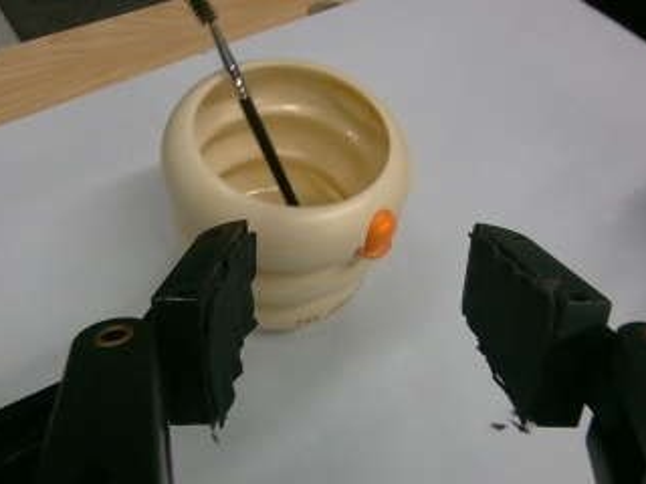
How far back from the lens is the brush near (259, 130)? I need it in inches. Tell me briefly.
Maybe 8.2 in.
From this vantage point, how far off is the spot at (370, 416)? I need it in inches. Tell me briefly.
8.6 in from the camera.
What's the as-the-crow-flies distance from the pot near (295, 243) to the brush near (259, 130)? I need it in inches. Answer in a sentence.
The distance is about 3.0 in.
